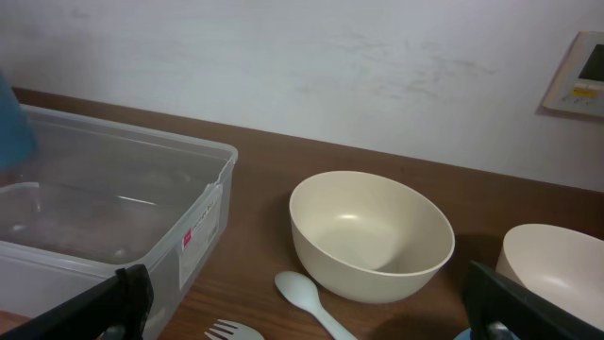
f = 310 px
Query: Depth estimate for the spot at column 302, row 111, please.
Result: 61.9 centimetres
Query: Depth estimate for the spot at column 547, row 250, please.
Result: 34.1 centimetres
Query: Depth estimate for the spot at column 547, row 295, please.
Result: 33.3 centimetres
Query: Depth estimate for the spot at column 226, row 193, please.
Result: 31.8 centimetres
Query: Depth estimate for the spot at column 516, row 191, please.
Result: 56.1 centimetres
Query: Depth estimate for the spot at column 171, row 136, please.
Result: 33.7 centimetres
